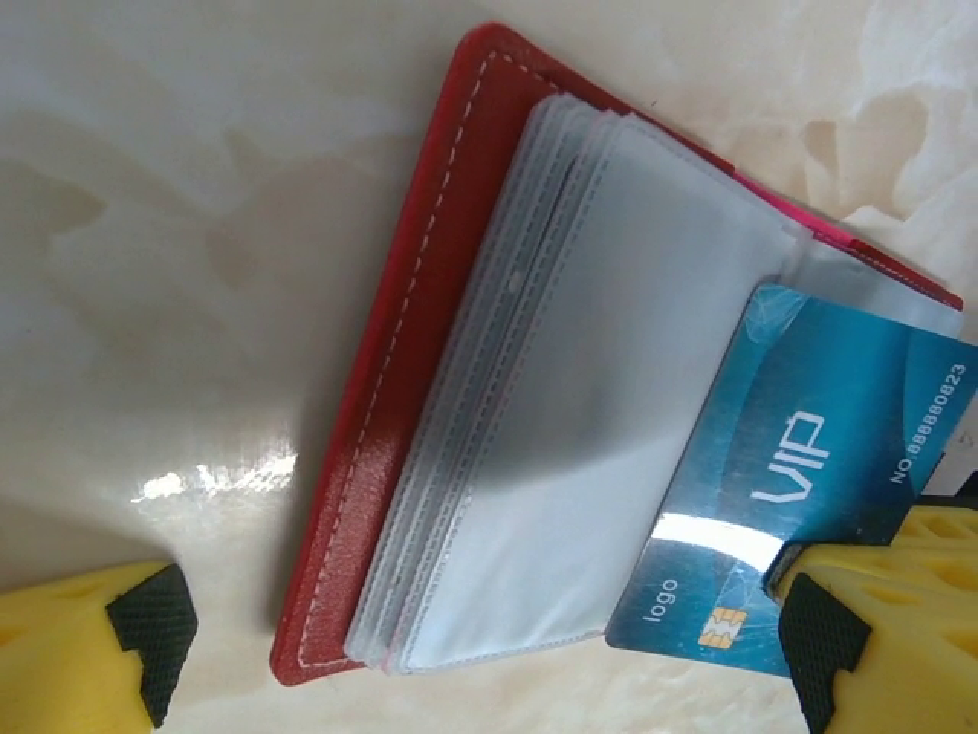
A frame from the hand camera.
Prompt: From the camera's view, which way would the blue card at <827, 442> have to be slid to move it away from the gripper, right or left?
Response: right

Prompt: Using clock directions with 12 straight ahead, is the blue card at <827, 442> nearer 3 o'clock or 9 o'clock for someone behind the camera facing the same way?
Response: 3 o'clock

